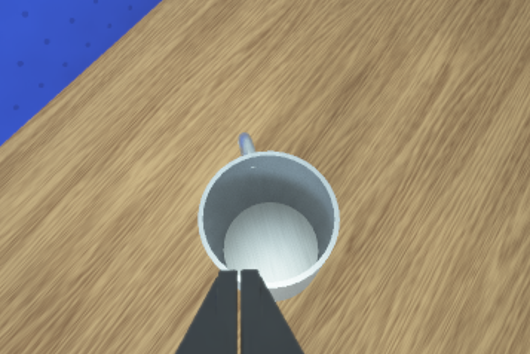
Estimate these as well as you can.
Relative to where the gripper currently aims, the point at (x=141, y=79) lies 10.8 cm to the left and 6.5 cm up.
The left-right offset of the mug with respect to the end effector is 2.7 cm to the right.
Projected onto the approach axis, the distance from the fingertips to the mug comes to 18.2 cm.
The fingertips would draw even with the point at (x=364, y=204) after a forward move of 18.6 cm.
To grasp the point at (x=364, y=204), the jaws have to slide right.
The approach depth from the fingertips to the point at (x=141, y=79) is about 30.3 cm.
